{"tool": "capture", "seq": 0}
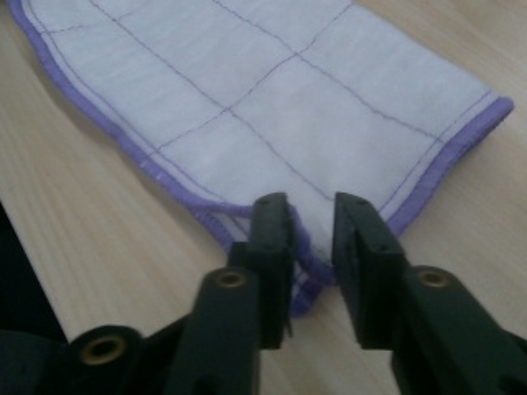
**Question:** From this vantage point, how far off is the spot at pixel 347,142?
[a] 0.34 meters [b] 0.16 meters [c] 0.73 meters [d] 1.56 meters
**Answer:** [b] 0.16 meters

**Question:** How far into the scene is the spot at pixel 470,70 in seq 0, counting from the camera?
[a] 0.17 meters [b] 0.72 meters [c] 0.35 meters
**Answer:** [a] 0.17 meters

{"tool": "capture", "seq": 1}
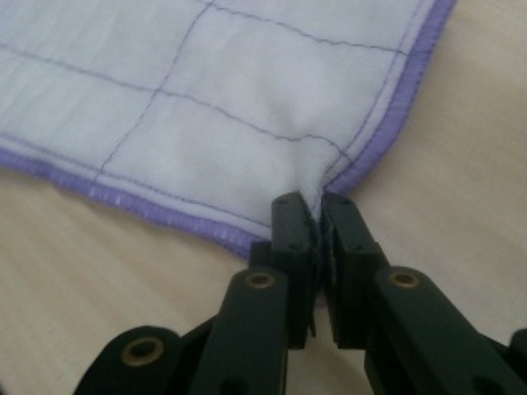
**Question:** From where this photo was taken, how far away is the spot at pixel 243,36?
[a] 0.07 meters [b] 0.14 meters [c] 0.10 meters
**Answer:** [b] 0.14 meters

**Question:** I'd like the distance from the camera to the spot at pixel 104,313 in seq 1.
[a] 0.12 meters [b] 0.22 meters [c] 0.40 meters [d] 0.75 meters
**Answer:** [a] 0.12 meters

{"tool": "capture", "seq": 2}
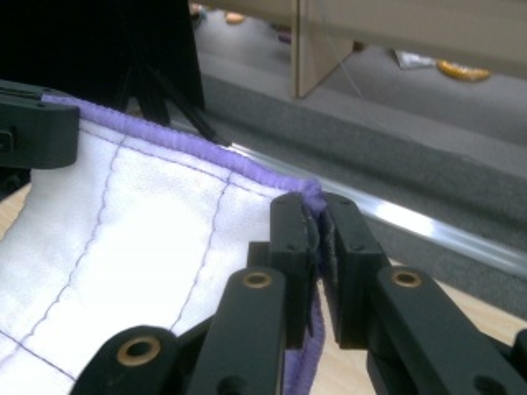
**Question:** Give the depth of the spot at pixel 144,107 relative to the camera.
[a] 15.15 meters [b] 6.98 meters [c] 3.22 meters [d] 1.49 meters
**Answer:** [d] 1.49 meters

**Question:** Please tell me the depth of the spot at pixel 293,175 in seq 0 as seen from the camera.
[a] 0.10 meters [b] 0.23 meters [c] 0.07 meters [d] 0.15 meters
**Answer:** [d] 0.15 meters

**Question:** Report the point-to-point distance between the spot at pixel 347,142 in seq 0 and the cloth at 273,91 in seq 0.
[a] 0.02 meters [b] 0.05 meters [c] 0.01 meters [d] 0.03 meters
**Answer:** [b] 0.05 meters

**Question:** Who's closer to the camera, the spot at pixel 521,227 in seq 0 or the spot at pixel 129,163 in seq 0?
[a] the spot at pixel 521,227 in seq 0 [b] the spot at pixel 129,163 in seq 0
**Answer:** [a] the spot at pixel 521,227 in seq 0

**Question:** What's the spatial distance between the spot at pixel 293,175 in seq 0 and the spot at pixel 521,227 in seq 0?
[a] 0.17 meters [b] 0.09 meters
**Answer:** [b] 0.09 meters

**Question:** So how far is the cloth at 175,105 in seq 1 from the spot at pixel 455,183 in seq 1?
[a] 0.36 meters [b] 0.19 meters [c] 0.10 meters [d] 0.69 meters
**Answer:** [c] 0.10 meters

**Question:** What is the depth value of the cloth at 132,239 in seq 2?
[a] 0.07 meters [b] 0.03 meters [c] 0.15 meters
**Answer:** [c] 0.15 meters

